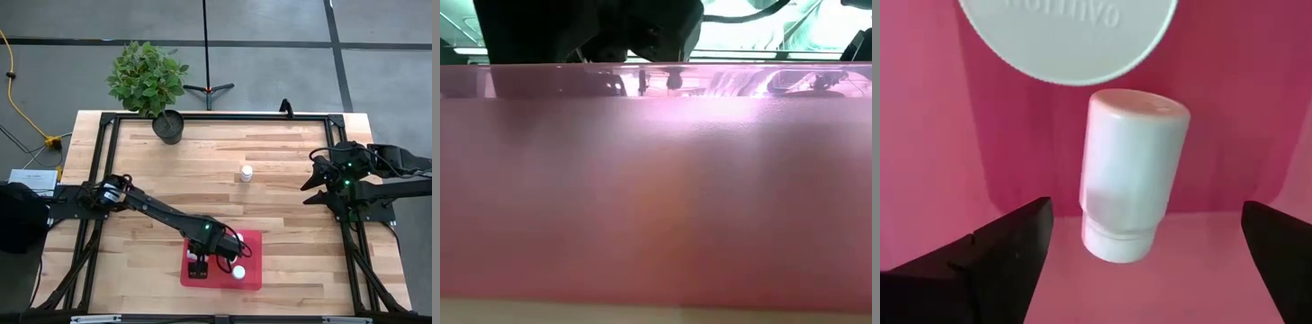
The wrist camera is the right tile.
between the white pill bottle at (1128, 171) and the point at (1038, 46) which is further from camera the white pill bottle at (1128, 171)
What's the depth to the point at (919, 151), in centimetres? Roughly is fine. 15 cm
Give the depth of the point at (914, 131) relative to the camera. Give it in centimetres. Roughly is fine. 14 cm
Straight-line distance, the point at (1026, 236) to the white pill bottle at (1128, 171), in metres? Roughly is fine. 0.04 m
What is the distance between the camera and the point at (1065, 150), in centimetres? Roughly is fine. 15 cm
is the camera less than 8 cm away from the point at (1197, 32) nope
